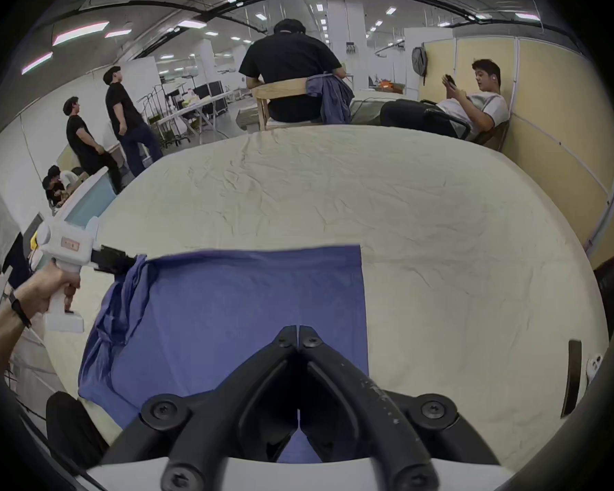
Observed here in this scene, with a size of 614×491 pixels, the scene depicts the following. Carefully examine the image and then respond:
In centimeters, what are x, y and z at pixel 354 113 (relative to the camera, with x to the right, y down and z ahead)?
(43.8, -118.3, 145.4)

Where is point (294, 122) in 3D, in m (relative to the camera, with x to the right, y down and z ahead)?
(-0.074, -0.764, 1.058)

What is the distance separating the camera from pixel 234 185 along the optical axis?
18.61 inches

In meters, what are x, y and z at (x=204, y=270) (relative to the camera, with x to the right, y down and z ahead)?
(-0.173, 0.043, 0.298)

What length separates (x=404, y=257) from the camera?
27.7cm

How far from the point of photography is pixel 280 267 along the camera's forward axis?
0.288m

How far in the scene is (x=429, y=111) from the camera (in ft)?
2.746

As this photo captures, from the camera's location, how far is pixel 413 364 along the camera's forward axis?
0.179 metres

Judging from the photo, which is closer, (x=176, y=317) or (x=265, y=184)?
(x=176, y=317)

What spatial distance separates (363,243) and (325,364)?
25.4 cm

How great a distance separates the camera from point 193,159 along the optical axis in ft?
2.287

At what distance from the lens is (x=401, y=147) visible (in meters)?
0.559

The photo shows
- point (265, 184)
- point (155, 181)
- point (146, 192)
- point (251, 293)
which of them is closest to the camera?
point (251, 293)

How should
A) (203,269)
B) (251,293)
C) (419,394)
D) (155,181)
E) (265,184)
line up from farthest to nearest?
1. (155,181)
2. (265,184)
3. (203,269)
4. (251,293)
5. (419,394)

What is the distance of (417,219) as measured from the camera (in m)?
0.328

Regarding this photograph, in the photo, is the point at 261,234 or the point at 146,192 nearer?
the point at 261,234

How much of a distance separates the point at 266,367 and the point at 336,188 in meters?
0.394

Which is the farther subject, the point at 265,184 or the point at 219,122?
the point at 219,122

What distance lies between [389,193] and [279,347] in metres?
0.391

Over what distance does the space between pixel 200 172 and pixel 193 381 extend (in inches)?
24.82

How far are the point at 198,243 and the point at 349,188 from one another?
1.101 feet

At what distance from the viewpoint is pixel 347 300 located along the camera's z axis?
0.245 metres

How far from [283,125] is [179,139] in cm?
374.5
